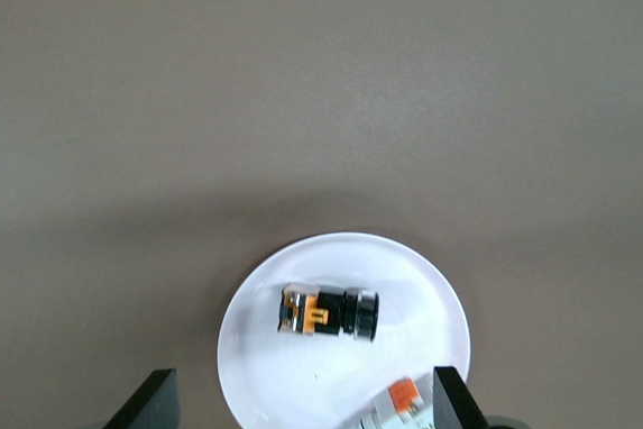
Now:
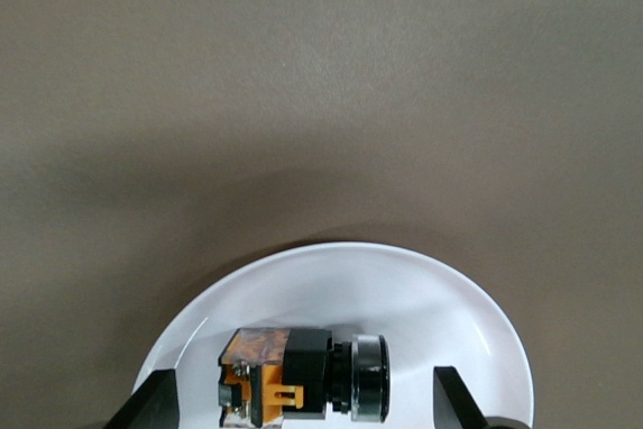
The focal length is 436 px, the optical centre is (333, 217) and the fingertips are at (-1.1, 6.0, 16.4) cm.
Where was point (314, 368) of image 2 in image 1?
[334, 304]
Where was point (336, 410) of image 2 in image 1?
[345, 331]
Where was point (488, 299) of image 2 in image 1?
[446, 282]
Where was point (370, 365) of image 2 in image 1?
[368, 307]
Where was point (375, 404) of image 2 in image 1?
[367, 330]
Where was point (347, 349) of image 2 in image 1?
[355, 298]
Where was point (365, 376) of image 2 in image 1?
[364, 312]
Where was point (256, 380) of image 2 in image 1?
[302, 304]
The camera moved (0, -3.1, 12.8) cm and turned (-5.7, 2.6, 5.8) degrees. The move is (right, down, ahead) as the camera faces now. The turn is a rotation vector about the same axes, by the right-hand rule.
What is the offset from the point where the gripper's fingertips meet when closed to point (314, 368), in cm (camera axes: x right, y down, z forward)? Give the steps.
Same point in image 1: (334, 304)
Lens distortion: small
Corrected for the turn = (334, 304) rotated by (5.7, -2.6, -5.8) degrees = (321, 260)
Parallax in y = 260 - 368 = -108 px
Pixels from centre = 260 - 217 = 43 px
Depth = (focal length * move down - pixels from centre * move ahead) / parallax = (436 * (-3.1) - 43 * 12.8) / (-108) = (-1351.6 - 550.4) / (-108) = -1902 / (-108) = 17.6 cm
Right of the camera = (x - centre x) * depth / focal length = (314 - 333) * 17.6 / 436 = -0.8 cm
Down from the camera = (y - centre y) * depth / focal length = (368 - 217) * 17.6 / 436 = 6.1 cm
From the fingertips = (right, down, depth) - fingertips = (-0.8, 6.1, 17.6) - (-1.1, 6.0, 16.4) = (0.3, 0.1, 1.2) cm
Between the fingers? maybe
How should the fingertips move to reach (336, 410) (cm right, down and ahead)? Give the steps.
Same point in image 1: (345, 331)
Lens distortion: small
Corrected for the turn = (345, 331) rotated by (5.7, -2.6, -5.8) degrees = (334, 285)
Parallax in y = 285 - 410 = -125 px
Pixels from centre = 285 - 217 = 68 px
Depth = (focal length * move down - pixels from centre * move ahead) / parallax = (436 * (-3.1) - 68 * 12.8) / (-125) = (-1351.6 - 870.4) / (-125) = -2222 / (-125) = 17.8 cm
Right of the camera = (x - centre x) * depth / focal length = (336 - 333) * 17.8 / 436 = 0.1 cm
Down from the camera = (y - centre y) * depth / focal length = (410 - 217) * 17.8 / 436 = 7.9 cm
From the fingertips = (right, down, depth) - fingertips = (0.1, 7.9, 17.8) - (-1.1, 6.0, 16.4) = (1.2, 1.9, 1.4) cm
Between the fingers? no
